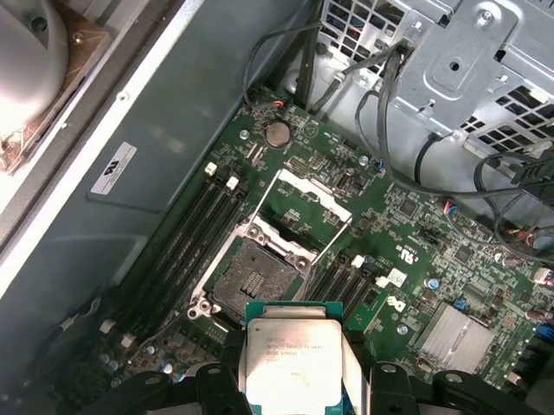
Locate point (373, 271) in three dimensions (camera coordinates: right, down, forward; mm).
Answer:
(77, 47, 268)

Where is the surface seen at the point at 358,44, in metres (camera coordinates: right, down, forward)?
(0.067, -0.133, 0.271)

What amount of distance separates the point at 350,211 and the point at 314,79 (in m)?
0.12

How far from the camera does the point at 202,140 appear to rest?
0.26 metres

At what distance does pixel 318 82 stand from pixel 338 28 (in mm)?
50

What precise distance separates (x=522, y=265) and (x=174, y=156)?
28.6 cm

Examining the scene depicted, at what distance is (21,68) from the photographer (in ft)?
0.90

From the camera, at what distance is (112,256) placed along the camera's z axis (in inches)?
9.73

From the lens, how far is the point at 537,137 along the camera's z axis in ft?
0.80

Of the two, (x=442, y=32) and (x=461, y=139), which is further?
(x=461, y=139)

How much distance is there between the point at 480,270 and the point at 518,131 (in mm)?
111

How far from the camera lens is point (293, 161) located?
285 millimetres

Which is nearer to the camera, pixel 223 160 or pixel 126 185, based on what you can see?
pixel 126 185

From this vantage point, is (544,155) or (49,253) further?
(544,155)

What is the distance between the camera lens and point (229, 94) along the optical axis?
0.851 feet

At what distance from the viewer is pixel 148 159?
204mm

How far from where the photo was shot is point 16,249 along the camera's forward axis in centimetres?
13.3

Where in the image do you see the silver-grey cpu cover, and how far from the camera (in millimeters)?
(314, 196), 283 millimeters
